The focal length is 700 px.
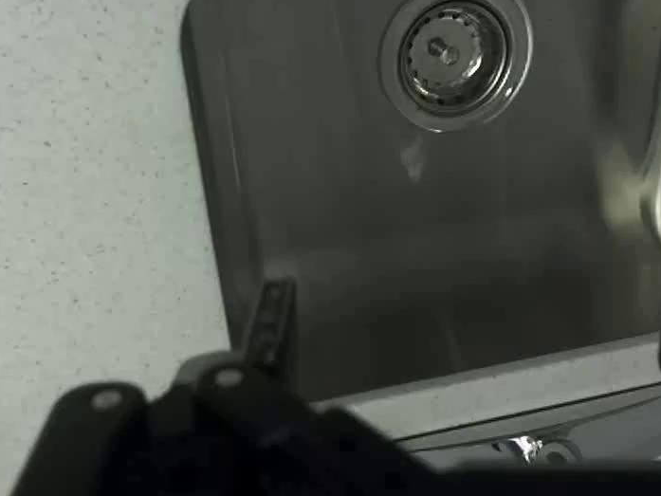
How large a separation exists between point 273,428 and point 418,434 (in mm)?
372

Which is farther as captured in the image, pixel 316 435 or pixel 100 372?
pixel 100 372

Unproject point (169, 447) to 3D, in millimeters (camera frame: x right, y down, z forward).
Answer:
(-26, 32, 113)

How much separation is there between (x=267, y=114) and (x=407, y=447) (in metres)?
0.232

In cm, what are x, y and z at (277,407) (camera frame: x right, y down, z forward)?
(-0.8, 2.4, 10.8)

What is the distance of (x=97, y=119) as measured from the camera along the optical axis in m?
0.316

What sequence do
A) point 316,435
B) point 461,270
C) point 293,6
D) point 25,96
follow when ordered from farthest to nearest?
1. point 461,270
2. point 293,6
3. point 25,96
4. point 316,435

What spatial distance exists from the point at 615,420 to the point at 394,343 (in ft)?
0.526

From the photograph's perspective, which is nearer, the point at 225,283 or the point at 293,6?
the point at 293,6

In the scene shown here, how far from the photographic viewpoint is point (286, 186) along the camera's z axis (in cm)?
38.9

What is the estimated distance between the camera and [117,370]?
0.384 m

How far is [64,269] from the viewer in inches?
13.72

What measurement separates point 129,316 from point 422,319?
0.180 metres

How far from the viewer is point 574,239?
18.05 inches

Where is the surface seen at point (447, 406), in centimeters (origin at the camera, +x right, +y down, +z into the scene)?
(7.4, 10.0, 44.4)

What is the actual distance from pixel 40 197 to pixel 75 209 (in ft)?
0.053

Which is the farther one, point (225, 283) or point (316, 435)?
point (225, 283)

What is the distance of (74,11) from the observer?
0.291 m

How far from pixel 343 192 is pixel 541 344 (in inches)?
6.68

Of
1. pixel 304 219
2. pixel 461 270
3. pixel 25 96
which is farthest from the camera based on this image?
pixel 461 270

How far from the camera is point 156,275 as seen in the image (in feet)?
1.182

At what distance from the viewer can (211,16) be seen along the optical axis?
325mm

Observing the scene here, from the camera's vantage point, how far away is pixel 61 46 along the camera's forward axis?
0.297 m
